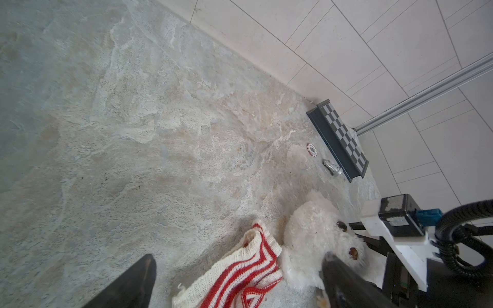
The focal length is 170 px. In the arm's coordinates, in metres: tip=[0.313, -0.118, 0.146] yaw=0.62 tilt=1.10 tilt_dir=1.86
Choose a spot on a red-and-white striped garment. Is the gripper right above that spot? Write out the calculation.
Red-and-white striped garment: pixel (250, 277)
Spot straight below the gripper: (169, 269)
Offset right in the image ≈ 0.104 m
Offset up in the image ≈ -0.009 m
Image right, in the arm's axes = (cos(yaw), sin(yaw)) = (cos(0.62), sin(0.62)) = (0.814, 0.581)
Image up, in the arm's axes = (-sin(yaw), cos(yaw)) = (-0.581, 0.814)
Move = offset right × image right + offset up × image up = 0.104 × (0.814, 0.581) + (-0.009) × (-0.581, 0.814) = (0.090, 0.053) m
Target = tip + move = (0.313, -0.118) + (0.090, 0.053) = (0.403, -0.065) m
Distance to move = √(0.090² + 0.053²) = 0.104 m
Lined up (within 0.02 m)? 0.104 ≥ 0.02, so no
